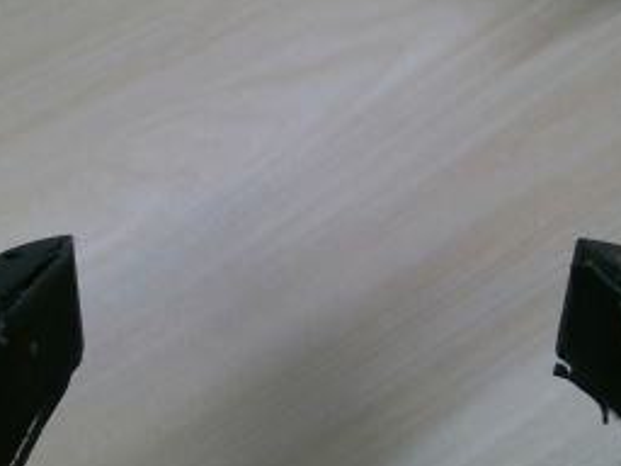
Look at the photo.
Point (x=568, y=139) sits 20 centimeters from the camera.
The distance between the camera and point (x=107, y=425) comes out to 16 centimeters.
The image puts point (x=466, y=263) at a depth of 18 centimeters.
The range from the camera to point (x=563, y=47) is 21 centimeters.
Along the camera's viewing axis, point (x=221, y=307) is 18 centimeters out.
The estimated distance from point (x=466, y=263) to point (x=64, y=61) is 17 centimeters.
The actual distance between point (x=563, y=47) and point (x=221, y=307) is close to 16 centimeters.
